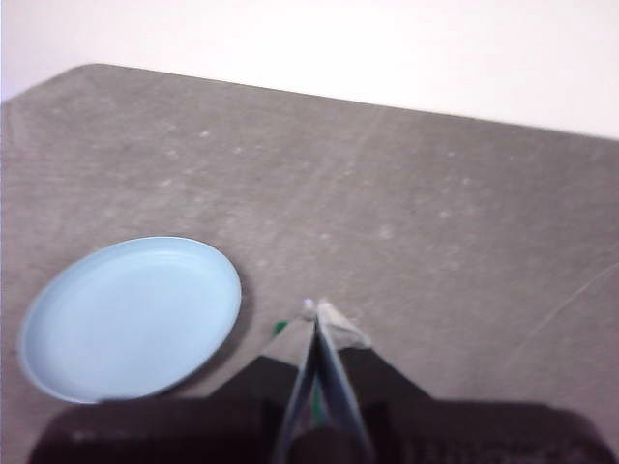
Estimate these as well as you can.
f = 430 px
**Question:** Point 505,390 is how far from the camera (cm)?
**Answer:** From the viewpoint of this photo, point 505,390 is 38.2 centimetres away.

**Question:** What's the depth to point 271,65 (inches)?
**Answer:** Measured from the camera, point 271,65 is 32.6 inches away.

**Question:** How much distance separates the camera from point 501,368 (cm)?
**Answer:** Point 501,368 lies at roughly 39.8 centimetres from the camera.

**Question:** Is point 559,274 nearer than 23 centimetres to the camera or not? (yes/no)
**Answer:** no

